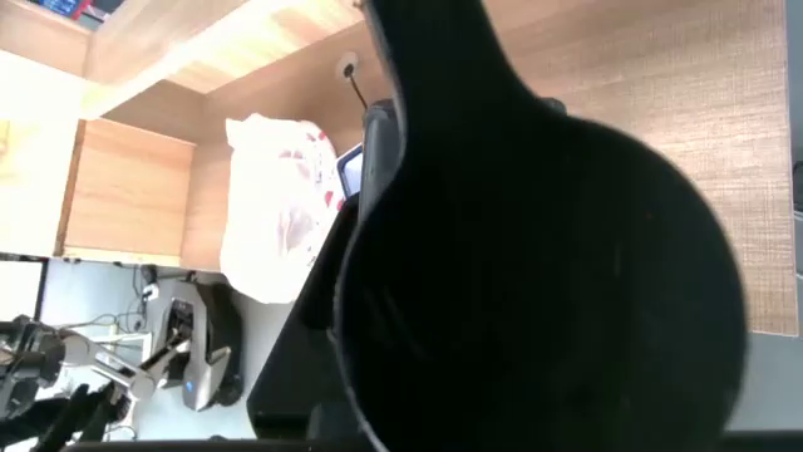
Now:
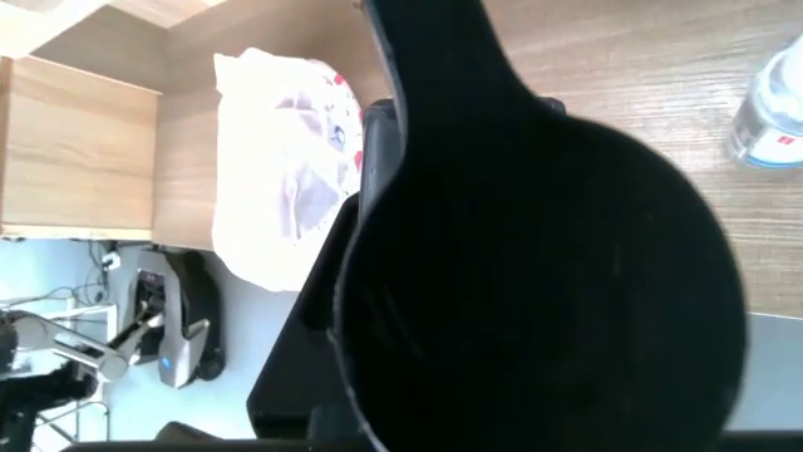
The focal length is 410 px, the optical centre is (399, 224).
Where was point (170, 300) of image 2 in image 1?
[197, 327]
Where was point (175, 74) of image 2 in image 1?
[208, 129]
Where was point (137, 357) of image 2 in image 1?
[164, 380]
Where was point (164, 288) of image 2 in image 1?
[193, 315]
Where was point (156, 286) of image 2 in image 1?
[186, 314]
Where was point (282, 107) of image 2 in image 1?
[283, 156]
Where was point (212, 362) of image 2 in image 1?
[231, 388]
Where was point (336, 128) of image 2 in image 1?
[320, 173]
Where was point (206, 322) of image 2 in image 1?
[228, 349]
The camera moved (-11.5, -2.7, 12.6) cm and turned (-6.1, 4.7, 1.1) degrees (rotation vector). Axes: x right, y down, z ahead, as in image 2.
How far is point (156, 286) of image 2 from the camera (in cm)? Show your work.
In image 1: (186, 314)
Lens distortion: small
With the camera's turn undone = (186, 314) rotated by (6.1, -4.7, -1.1) degrees = (147, 277)
Disparity in x = 147 - 156 = -9 px, too small to triangulate
Depth: about 203.6 cm
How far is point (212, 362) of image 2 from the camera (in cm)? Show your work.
In image 1: (231, 388)
Lens distortion: small
With the camera's turn undone = (231, 388) rotated by (6.1, -4.7, -1.1) degrees = (200, 348)
Disparity in y = 348 - 362 = -14 px
Pixels from centre = 348 - 224 = 124 px
Depth = (focal length * move down - pixels from centre * move ahead) / disparity = (410 * (-2.7) - 124 * 12.6) / (-14) = (-1107 - 1562.4) / (-14) = -2669.4 / (-14) = 190.7 cm
